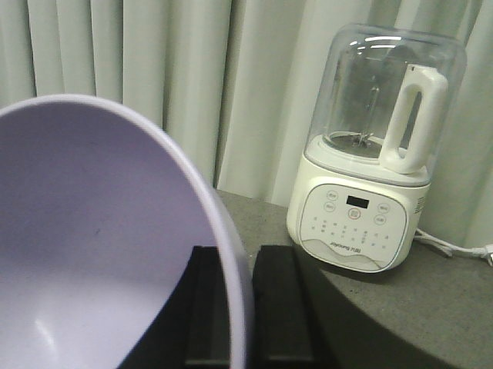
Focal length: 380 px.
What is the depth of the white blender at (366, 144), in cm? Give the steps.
Physical size ≈ 19.9 cm
Edges: (310, 130), (434, 162)
Apparent size = √((434 - 310)² + (162 - 130)²) = 128 px
Depth = focal length × physical size / apparent size = 380 × 19.9 / 128 = 59.1 cm
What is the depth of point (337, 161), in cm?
58.4
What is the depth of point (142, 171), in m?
0.147
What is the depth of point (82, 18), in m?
0.807
